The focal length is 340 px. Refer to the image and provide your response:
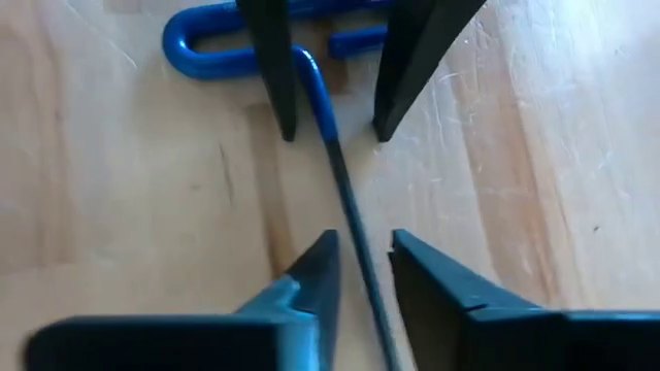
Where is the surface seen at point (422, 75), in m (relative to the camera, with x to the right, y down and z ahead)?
(0.029, -0.038, 0.113)

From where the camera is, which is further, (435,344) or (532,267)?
(532,267)

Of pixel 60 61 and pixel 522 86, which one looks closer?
pixel 60 61

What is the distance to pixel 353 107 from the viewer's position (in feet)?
0.436

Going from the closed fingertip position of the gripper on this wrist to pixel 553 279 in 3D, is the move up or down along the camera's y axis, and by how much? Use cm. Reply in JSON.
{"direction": "down", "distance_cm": 2.0}

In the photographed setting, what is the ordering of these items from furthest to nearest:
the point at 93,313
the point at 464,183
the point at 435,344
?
the point at 464,183 → the point at 93,313 → the point at 435,344

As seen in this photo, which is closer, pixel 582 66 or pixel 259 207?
pixel 259 207

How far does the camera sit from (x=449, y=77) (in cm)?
14.2

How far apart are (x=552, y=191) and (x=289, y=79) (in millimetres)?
120

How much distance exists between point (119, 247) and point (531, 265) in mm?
157

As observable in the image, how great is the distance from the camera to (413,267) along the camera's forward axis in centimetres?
8.1

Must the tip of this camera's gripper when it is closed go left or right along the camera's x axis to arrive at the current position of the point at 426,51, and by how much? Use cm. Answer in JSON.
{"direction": "right", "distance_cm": 1.8}

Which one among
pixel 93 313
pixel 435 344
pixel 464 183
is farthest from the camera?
pixel 464 183

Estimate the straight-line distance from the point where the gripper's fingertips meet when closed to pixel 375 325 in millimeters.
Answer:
35

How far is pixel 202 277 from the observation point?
0.375 feet

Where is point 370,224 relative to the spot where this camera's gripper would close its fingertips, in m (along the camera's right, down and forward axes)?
(0.003, -0.005, 0.018)

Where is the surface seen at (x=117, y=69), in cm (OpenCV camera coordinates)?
(-7.9, -4.3, 11.9)

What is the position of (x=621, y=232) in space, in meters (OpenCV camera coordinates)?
(0.127, 0.020, 0.147)

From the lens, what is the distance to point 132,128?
11.7 centimetres

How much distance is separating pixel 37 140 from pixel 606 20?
0.248 meters

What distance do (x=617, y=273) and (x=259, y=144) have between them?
162 millimetres

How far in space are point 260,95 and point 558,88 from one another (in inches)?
5.26

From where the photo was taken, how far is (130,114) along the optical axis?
118mm

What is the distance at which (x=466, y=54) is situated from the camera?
14.5 cm

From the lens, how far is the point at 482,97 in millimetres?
144

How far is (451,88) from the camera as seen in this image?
14.2 centimetres

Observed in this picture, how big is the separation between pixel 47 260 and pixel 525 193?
0.179m
